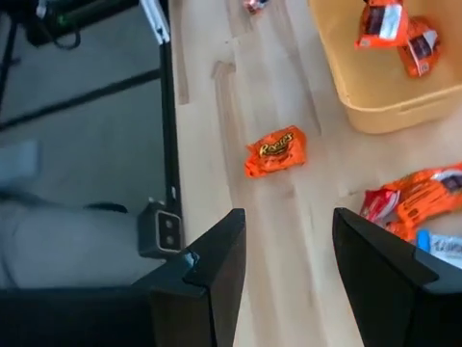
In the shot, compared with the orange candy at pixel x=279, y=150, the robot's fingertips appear lower.
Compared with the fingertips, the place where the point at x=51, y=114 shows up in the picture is higher.
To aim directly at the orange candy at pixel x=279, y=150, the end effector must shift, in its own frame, down.
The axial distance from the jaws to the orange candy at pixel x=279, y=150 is 244 millimeters.
